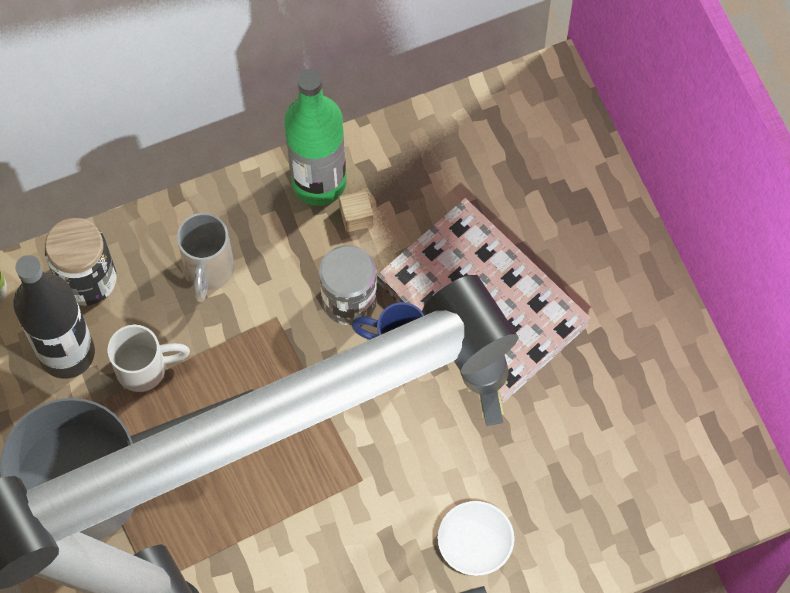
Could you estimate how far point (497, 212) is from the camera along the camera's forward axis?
9.251ft

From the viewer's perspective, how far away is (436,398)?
2722mm

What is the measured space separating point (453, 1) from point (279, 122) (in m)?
0.323

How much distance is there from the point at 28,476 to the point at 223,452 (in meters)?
0.660

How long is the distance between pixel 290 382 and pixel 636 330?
744mm

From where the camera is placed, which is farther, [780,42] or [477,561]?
[780,42]

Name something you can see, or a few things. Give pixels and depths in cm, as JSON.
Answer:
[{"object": "can", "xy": [348, 284], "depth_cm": 266.4}]

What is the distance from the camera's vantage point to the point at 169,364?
107.93 inches

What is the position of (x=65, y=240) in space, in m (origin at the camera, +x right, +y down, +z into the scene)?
(-0.428, -0.073, 2.673)

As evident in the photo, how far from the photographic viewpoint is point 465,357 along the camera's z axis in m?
2.246

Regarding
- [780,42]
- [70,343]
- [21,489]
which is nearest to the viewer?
[21,489]

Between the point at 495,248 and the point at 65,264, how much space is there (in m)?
0.573

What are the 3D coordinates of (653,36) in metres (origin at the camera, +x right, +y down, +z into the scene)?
(0.320, -0.322, 2.550)

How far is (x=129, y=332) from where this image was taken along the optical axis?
8.839 ft

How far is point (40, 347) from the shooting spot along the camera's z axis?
8.620 feet

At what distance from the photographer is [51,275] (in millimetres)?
2568

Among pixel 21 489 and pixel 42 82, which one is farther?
pixel 42 82

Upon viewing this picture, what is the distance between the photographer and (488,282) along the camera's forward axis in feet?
9.031
